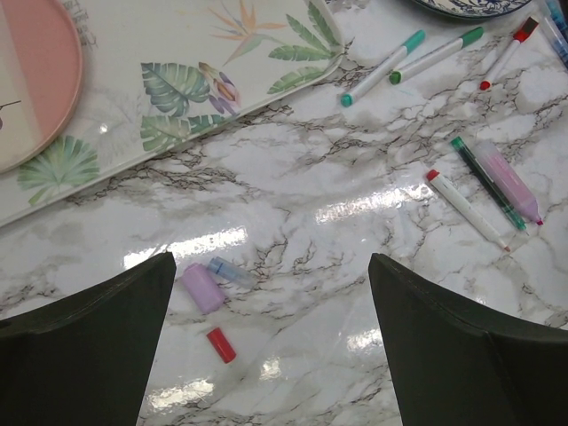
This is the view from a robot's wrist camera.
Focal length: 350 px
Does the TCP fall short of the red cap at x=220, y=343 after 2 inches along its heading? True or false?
False
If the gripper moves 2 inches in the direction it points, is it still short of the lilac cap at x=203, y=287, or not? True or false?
True
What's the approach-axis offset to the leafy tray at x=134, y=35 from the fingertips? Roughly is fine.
11 inches
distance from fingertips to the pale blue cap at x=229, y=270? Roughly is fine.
7 inches
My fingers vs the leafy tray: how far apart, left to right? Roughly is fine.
Left by 6 inches
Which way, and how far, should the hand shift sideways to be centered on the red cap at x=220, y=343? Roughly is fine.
Left by 2 inches
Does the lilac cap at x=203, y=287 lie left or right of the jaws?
Left
